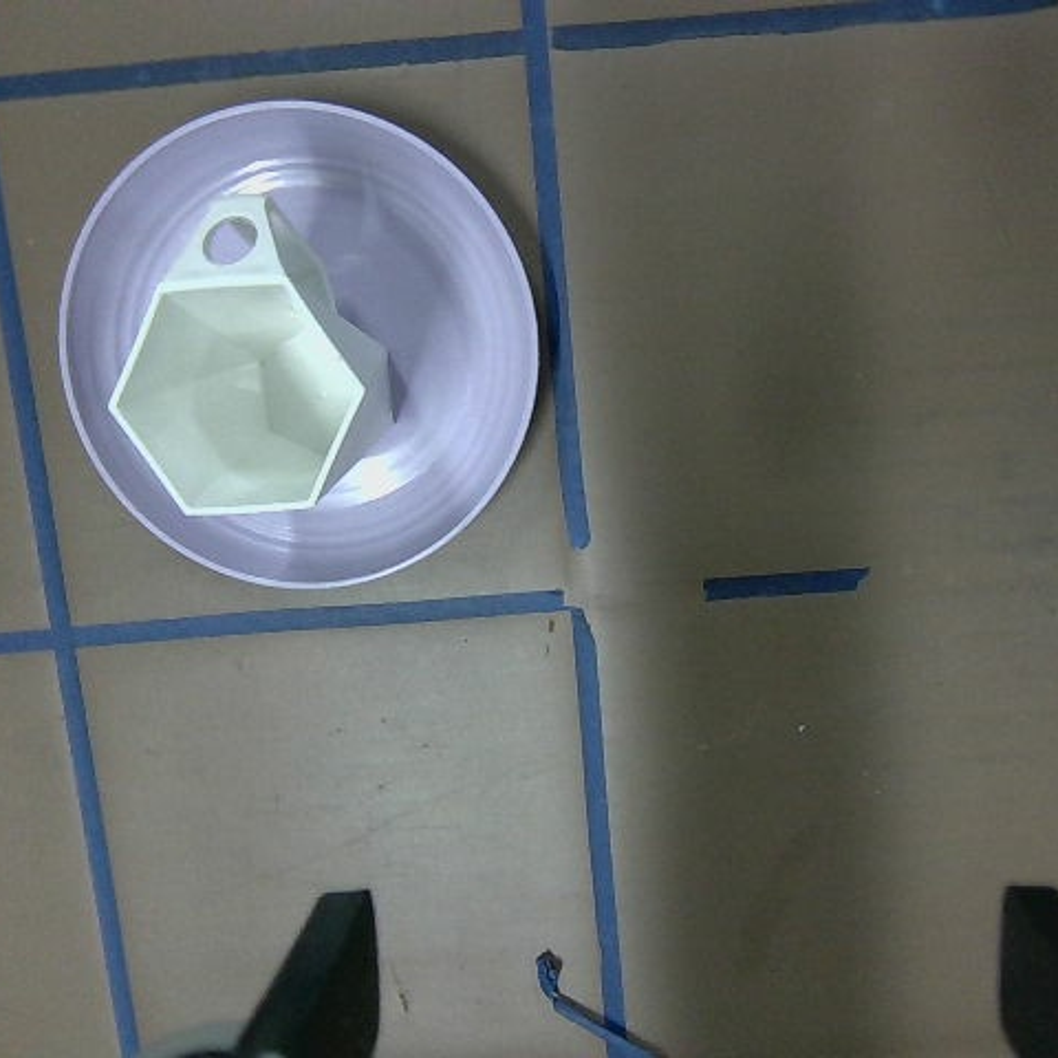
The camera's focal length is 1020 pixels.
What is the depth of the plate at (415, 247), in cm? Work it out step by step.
Actual span ≈ 20.3 cm
Edge pixels: (299, 102), (299, 587)
Span in pixels = 587 − 102 = 485 px
Distance = focal length × actual span / span in pixels = 1020 × 20.3 / 485 = 42.7 cm
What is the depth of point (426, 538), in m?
0.444
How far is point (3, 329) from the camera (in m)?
0.453
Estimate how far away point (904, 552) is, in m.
0.462
